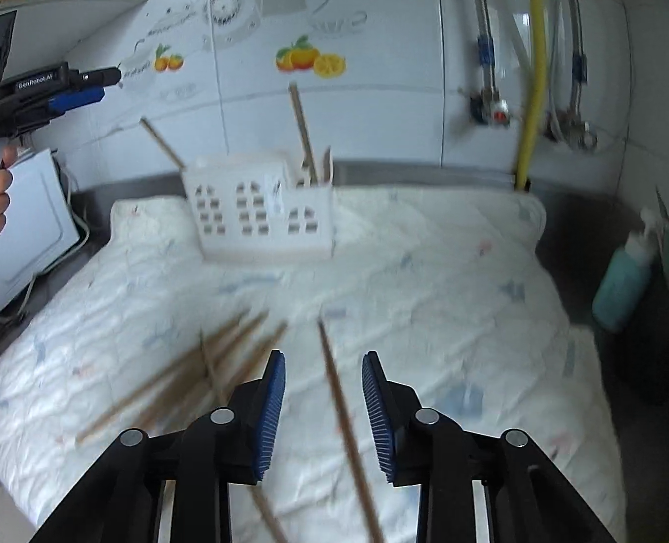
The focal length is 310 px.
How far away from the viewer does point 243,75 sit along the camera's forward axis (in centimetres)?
37.4

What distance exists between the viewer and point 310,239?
38.8 centimetres

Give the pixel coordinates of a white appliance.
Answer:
(31, 224)

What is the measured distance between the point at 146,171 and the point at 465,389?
24.56 inches

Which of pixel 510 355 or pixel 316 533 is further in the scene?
pixel 510 355

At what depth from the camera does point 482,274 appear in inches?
14.42

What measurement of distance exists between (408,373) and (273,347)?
129 millimetres

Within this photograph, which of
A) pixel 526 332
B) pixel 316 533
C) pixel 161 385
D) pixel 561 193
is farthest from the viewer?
pixel 561 193

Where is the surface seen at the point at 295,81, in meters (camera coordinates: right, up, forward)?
(-0.052, 0.271, 0.372)

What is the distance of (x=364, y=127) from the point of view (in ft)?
1.30

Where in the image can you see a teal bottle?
[622,277]

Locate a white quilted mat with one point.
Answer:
(445,293)

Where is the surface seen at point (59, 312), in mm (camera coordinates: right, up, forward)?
(-429, -60, 329)

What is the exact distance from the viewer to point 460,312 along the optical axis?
12.32 inches

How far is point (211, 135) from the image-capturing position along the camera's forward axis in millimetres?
439

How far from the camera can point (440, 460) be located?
5.7cm

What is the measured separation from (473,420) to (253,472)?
206 mm

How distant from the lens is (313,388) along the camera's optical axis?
0.24 m

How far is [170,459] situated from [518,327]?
12.99 inches

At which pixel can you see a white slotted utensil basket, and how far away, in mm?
(262, 208), 363 mm

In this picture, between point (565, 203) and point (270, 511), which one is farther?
point (565, 203)
